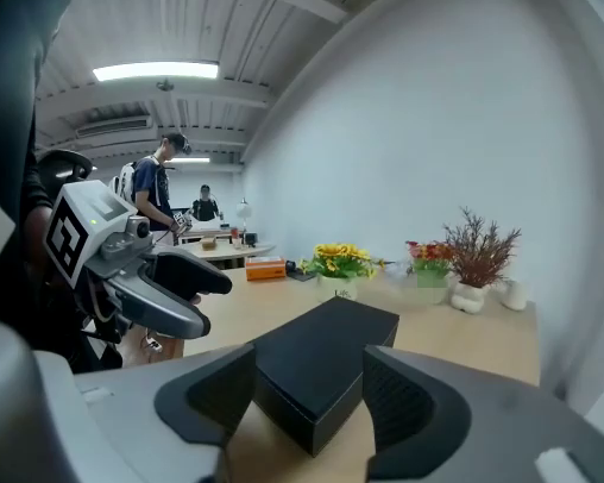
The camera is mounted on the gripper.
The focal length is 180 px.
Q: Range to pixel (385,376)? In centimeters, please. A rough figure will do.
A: 6 centimeters.
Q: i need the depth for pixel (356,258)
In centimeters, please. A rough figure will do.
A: 47 centimeters.
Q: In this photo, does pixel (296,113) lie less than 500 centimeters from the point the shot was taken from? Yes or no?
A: Yes.
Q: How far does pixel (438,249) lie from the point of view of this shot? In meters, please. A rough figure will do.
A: 0.44 meters.
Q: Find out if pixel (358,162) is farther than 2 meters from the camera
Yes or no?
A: No.
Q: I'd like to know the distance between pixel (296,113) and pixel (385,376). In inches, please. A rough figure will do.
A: 95 inches.
